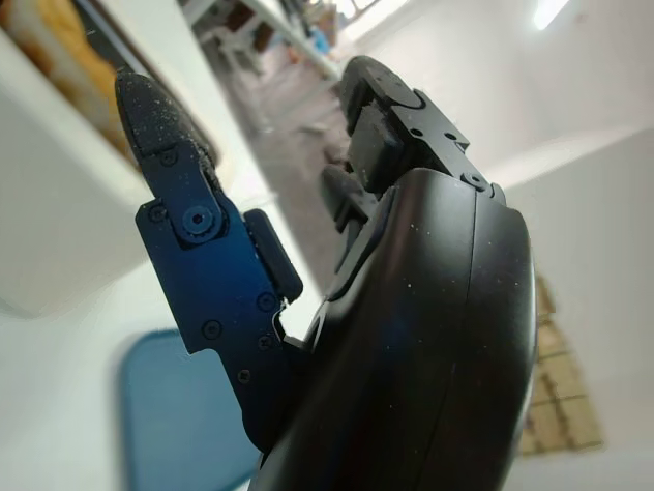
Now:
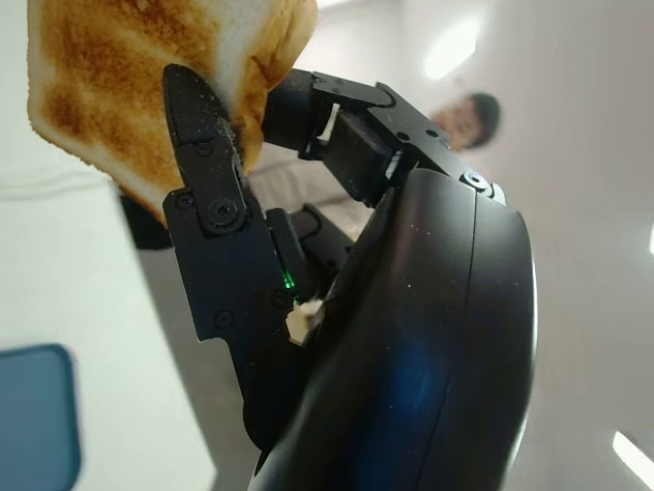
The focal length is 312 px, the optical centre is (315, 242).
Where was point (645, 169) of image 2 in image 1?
out of view
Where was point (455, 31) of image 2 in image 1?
out of view
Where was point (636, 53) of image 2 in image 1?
out of view
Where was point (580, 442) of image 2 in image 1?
out of view
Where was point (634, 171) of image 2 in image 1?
out of view
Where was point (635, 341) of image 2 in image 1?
out of view
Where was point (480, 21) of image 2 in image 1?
out of view
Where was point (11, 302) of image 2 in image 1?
hidden
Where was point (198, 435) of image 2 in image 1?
hidden
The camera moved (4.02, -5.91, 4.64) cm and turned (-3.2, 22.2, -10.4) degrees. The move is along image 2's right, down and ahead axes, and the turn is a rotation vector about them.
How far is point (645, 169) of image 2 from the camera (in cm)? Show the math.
In image 1: out of view, so can't triangulate
Estimated depth ≈ 182.4 cm
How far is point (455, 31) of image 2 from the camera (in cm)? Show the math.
In image 1: out of view, so can't triangulate
Estimated depth ≈ 244.4 cm
